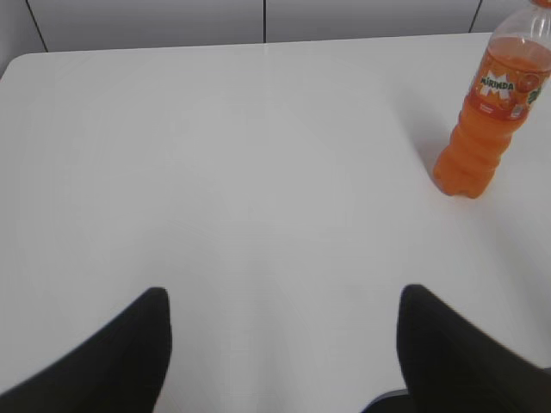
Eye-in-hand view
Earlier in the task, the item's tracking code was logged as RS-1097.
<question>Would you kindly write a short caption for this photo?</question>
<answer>A bottle of orange drink stands near the edge of a mostly empty white table, with dark gripper fingers in the foreground.</answer>
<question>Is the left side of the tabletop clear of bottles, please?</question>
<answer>Yes, it is clear.</answer>
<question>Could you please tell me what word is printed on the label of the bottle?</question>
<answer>The label has the word "MIRINDA" printed on it.</answer>
<question>which is deeper pixel 461,310 or pixel 185,198</question>
<answer>pixel 185,198</answer>
<question>Camera-to-pixel 420,326 range (millimeters)? A rough figure will do.</question>
<answer>106</answer>
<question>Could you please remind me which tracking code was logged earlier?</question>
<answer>The tracking code logged earlier was RS-1097.</answer>
<question>Depth reading at the bottle seen at 490,121 (millimeters)? A rough figure will do.</question>
<answer>412</answer>
<question>Which would the camera see as farther away: pixel 471,303 or pixel 46,385?</question>
<answer>pixel 471,303</answer>
